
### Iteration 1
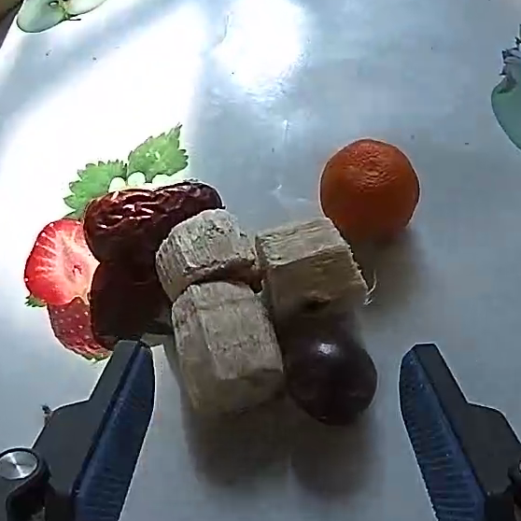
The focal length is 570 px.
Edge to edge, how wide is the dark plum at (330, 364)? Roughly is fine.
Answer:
Best guess: 2 centimeters.

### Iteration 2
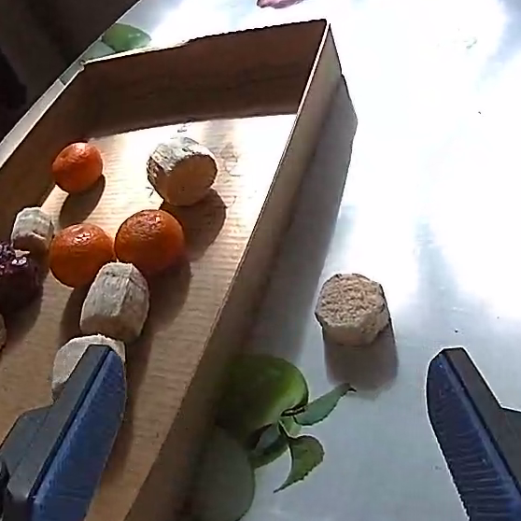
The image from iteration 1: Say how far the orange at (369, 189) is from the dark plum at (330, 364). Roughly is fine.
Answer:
The distance is about 6 centimeters.
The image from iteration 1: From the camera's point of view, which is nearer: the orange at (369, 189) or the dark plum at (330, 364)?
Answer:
The dark plum is in front.
